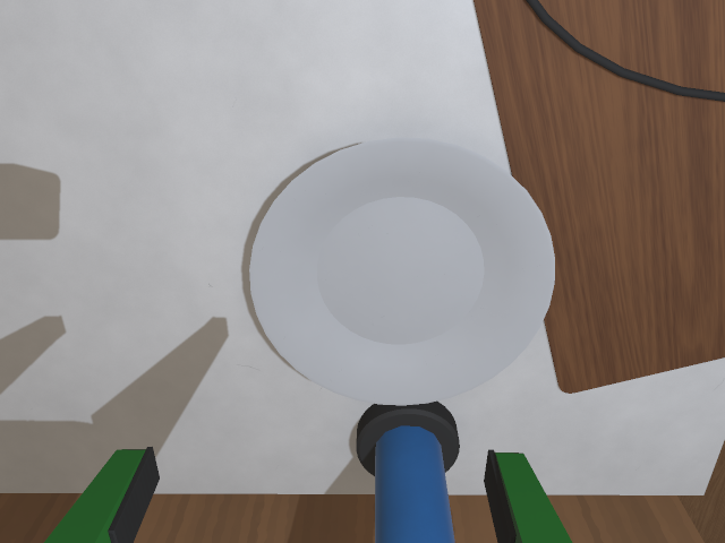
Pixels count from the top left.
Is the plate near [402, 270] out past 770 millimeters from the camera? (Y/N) N
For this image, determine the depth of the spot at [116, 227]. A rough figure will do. About 422 millimeters.
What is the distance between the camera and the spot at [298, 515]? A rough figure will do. Looks like 596 millimeters.
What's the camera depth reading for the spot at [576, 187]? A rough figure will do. It's roughly 399 millimeters from the lens.
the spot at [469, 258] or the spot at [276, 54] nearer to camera The spot at [276, 54] is nearer the lens.
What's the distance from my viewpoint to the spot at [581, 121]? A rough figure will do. It's roughly 378 millimeters from the lens.
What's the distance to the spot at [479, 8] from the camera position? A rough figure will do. 347 millimeters.
